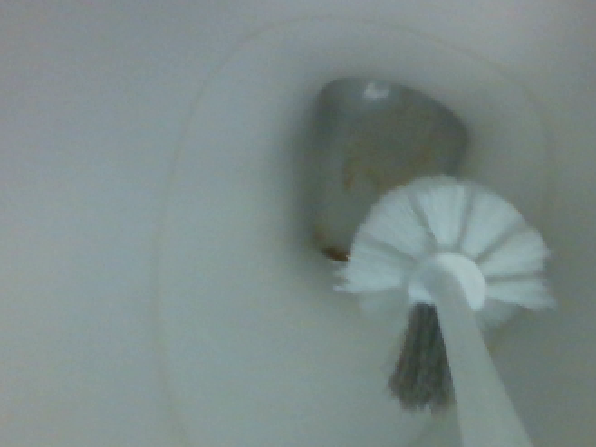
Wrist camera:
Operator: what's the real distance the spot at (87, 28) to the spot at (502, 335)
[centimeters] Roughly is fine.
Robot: 20 cm.
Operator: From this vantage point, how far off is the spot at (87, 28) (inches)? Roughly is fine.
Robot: 15 in.
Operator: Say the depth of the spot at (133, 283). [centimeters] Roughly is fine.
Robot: 46 cm.
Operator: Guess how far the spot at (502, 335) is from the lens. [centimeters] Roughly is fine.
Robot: 44 cm.
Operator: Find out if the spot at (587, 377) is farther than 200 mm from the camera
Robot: Yes.
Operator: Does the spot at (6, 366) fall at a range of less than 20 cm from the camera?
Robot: No.
